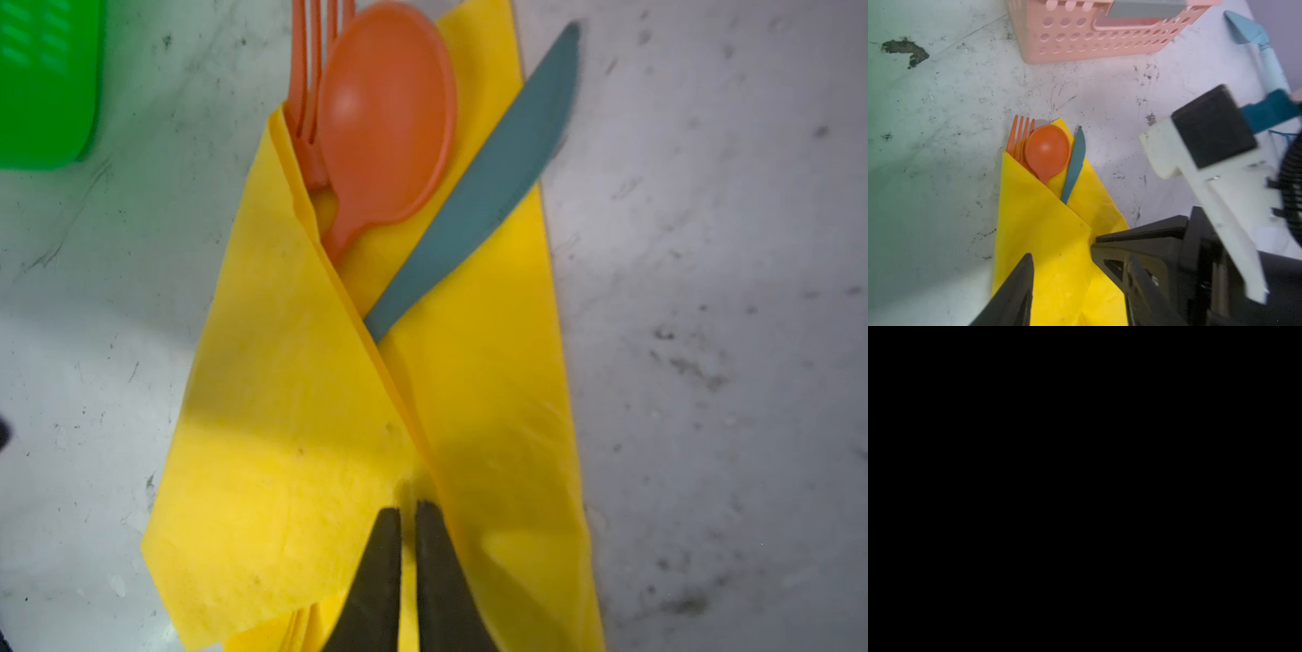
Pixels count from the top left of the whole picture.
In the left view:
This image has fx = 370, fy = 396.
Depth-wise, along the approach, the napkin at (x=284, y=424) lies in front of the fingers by 22 millimeters.
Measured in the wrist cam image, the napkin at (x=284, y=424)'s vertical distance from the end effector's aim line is 12 millimeters up.
